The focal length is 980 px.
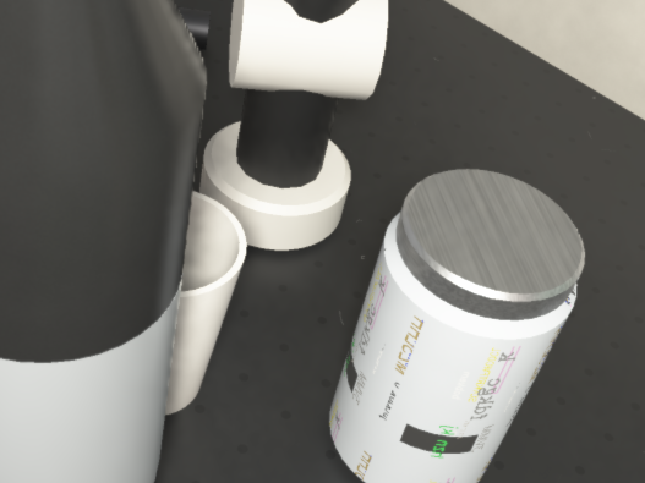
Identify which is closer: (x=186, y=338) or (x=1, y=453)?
(x=1, y=453)

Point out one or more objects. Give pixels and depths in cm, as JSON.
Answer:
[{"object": "jar", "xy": [453, 331], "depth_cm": 37.8}]

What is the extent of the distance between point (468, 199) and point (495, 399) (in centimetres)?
8.3

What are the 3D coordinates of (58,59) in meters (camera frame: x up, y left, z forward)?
(0.044, 0.063, 0.234)

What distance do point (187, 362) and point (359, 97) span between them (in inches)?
6.64

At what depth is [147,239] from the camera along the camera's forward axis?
27.8 centimetres

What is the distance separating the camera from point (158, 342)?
0.323m

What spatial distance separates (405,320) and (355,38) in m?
0.162

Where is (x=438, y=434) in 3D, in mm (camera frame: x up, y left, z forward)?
(-82, -49, 420)

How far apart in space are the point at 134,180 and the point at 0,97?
40mm

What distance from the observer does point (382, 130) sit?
0.668m

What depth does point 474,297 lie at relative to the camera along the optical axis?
1.207 ft

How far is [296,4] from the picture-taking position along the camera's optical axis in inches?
18.62

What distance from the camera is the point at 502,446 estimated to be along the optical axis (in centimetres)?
49.7

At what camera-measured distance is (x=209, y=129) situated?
0.635m

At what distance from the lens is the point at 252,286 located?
543 millimetres
